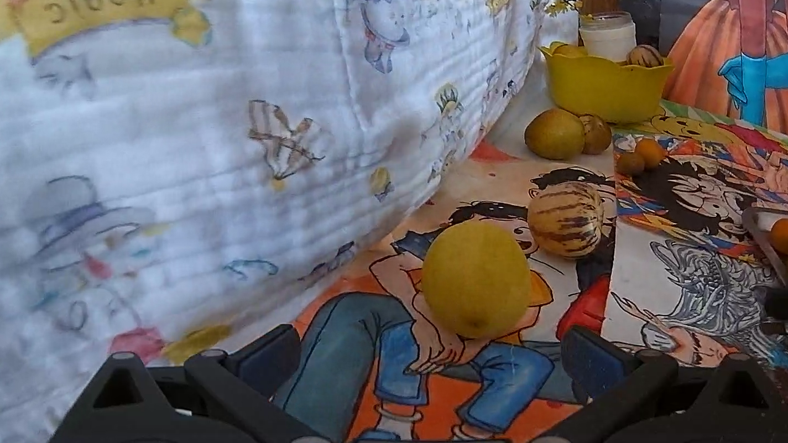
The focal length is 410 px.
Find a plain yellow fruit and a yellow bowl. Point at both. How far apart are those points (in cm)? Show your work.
Plain yellow fruit: at (475, 273), depth ≈ 17.8 cm
Yellow bowl: at (585, 83), depth ≈ 48.7 cm
Difference across the image ≈ 27.8 cm
Depth difference = 48.7 − 17.8 = 30.9 cm
Straight-line distance = √(difference across the image² + depth difference²) = √(27.8² + 30.9²) = 41.6 cm
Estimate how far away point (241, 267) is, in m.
0.13
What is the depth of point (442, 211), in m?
0.31
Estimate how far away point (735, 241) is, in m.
0.27
